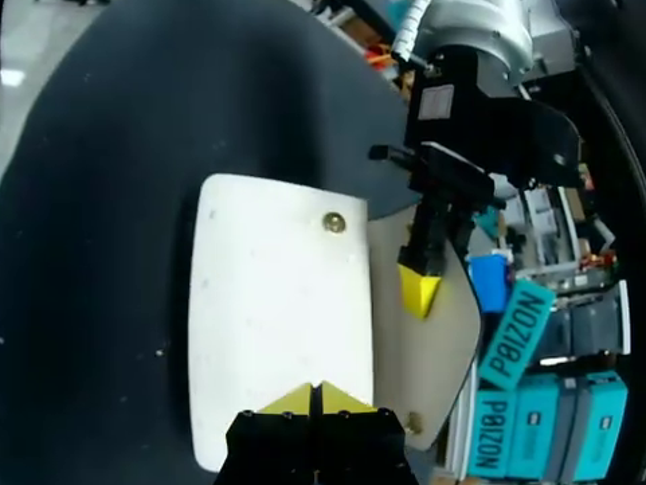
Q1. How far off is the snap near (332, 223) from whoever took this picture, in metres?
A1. Estimated at 0.217m.

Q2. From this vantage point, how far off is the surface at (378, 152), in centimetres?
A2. About 15.5cm.

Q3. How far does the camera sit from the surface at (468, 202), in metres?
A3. Roughly 0.174m from the viewpoint.

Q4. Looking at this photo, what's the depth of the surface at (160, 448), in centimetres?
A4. Depth: 14.4cm.

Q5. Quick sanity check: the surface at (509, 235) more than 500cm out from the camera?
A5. No.

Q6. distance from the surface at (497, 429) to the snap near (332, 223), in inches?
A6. Straight line: 38.6in.

